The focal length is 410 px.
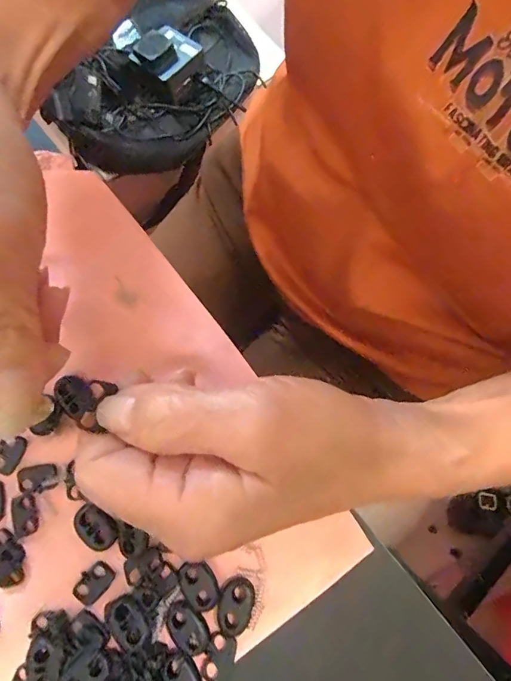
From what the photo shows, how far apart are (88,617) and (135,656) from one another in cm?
2.7

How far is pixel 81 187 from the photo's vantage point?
0.214m

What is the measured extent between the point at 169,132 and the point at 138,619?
1.795ft

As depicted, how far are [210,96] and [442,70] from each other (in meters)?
0.453

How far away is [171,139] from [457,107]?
17.60 inches

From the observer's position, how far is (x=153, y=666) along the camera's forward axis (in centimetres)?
16.9

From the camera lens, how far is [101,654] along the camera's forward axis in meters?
0.169

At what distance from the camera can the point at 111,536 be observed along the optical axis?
7.20 inches

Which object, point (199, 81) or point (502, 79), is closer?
point (502, 79)

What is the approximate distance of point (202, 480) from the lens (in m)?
0.124

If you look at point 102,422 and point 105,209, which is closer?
point 102,422

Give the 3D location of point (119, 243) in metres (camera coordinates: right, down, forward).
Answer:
(-0.072, -0.052, 0.215)

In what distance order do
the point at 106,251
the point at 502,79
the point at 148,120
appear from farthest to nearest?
the point at 148,120
the point at 106,251
the point at 502,79

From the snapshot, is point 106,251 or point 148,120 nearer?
point 106,251

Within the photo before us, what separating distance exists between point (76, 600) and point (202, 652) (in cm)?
6.0

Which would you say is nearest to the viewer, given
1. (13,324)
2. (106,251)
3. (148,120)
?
(13,324)

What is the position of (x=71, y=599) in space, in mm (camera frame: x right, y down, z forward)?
(-81, 115, 180)

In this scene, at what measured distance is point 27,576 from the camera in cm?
18.1

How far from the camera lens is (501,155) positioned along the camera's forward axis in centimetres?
17.5

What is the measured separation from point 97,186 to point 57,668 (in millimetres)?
223

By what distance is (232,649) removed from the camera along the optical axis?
0.173m

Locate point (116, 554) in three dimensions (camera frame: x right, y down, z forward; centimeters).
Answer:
(-6.2, 9.7, 18.2)

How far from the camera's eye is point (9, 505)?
0.615 ft
